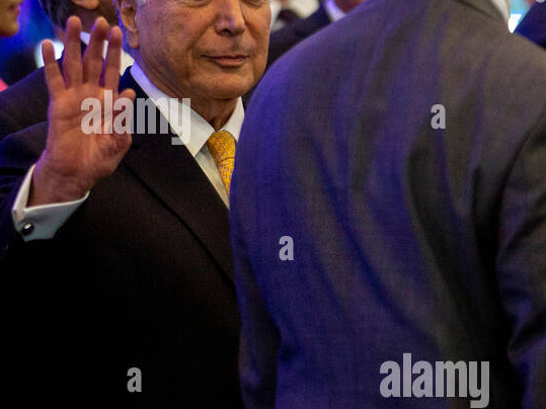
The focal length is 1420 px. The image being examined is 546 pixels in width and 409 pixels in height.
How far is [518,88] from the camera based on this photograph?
159 cm

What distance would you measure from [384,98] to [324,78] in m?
0.09

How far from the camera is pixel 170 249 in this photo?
6.85 ft

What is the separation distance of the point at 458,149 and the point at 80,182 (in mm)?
563

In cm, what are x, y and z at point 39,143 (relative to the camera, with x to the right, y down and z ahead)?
(-35, -9, 211)

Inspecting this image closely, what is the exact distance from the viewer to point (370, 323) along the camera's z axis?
5.40 feet

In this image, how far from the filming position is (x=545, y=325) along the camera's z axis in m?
1.56

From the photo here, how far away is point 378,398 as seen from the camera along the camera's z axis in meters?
1.65

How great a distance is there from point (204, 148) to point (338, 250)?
0.63 meters

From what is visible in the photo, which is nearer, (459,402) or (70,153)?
(459,402)

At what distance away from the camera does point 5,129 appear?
7.80 ft

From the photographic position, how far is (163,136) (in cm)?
221

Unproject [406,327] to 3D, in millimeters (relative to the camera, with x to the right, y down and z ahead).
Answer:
(150, 139, 1626)

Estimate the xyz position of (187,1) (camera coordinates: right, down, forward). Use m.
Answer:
(-0.14, -0.33, 2.26)

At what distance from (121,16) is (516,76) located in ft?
3.10

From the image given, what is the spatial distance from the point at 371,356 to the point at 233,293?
1.60 ft

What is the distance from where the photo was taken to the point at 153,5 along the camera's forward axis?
2271 millimetres

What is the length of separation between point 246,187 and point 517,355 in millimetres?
408

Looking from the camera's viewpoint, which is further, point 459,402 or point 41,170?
point 41,170

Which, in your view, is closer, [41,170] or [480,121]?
[480,121]

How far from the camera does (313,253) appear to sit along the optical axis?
169 centimetres
